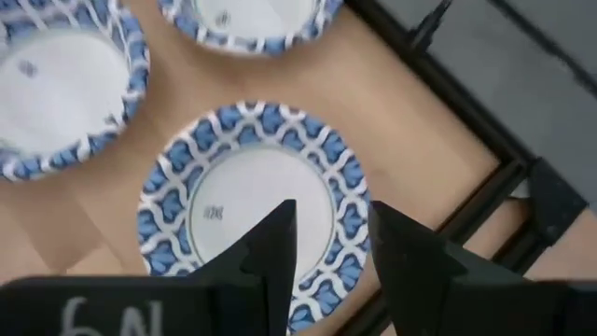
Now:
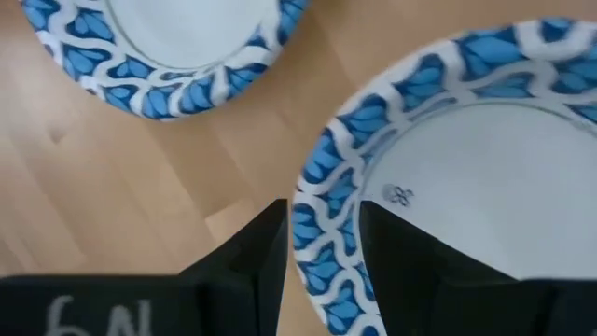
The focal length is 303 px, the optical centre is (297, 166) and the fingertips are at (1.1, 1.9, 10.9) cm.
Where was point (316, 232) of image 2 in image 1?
[154, 228]
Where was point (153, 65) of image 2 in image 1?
[19, 150]
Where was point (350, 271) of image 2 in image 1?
[187, 265]
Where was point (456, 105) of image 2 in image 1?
[230, 150]
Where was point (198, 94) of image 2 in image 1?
[67, 153]
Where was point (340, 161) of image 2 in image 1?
[167, 180]
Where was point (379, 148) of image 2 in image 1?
[194, 181]
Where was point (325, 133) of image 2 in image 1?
[154, 163]
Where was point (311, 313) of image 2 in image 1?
out of view
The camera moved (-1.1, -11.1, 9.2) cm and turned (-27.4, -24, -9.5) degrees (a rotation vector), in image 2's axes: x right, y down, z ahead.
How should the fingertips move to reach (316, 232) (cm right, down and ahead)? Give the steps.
In image 1: (154, 228)
Lens distortion: small
With the camera's turn undone = (154, 228) rotated by (27.4, 24, 9.5) degrees = (294, 67)
Disparity in y = 67 − 232 = -165 px
Pixels from centre = 67 − 166 = -99 px
Depth = (focal length × move down − pixels from centre × move ahead) / disparity = (303 × (-11.1) − (-99) × 9.2) / (-165) = (-3363.3 − (-910.8)) / (-165) = -2452.5 / (-165) = 14.9 cm
Right of the camera = (x − centre x) × depth / focal length = (316 − 297) × 14.9 / 303 = 0.9 cm
Down from the camera = (y − centre y) × depth / focal length = (232 − 166) × 14.9 / 303 = 3.2 cm
Offset = (right, down, depth) − fingertips = (0.9, 3.2, 14.9) − (1.1, 1.9, 10.9) = (-0.2, 1.3, 4.0) cm
Between the fingers? no
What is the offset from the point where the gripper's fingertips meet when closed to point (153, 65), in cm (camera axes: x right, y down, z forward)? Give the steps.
In image 1: (19, 150)
Lens distortion: small
With the camera's turn undone = (19, 150) rotated by (27.4, 24, 9.5) degrees = (188, -23)
Disparity in y = -23 − 65 = -88 px
Pixels from centre = -23 − 166 = -189 px
Depth = (focal length × move down − pixels from centre × move ahead) / disparity = (303 × (-11.1) − (-189) × 9.2) / (-88) = (-3363.3 − (-1738.8)) / (-88) = -1624.5 / (-88) = 18.5 cm
Right of the camera = (x − centre x) × depth / focal length = (153 − 297) × 18.5 / 303 = -8.8 cm
Down from the camera = (y − centre y) × depth / focal length = (65 − 166) × 18.5 / 303 = -6.2 cm
Offset = (right, down, depth) − fingertips = (-8.8, -6.2, 18.5) − (1.1, 1.9, 10.9) = (-9.9, -8.1, 7.6) cm
Between the fingers? no
